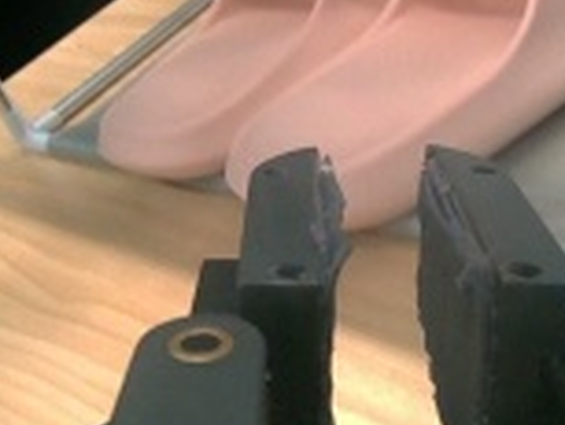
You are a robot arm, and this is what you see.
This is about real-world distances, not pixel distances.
measured distance the point at <352, 131> to the point at <507, 72> ... 2.3 in.
the point at <404, 123> camera distance ... 10.9 in.
which farther the point at <363, 20> or the point at <408, 256> ... The point at <363, 20>.
depth of the point at <352, 131> ... 11.1 in.
closer to viewer the point at <153, 101> vs the point at <507, 72> ... The point at <507, 72>.
estimated depth of the point at <400, 423> ... 9.1 in.
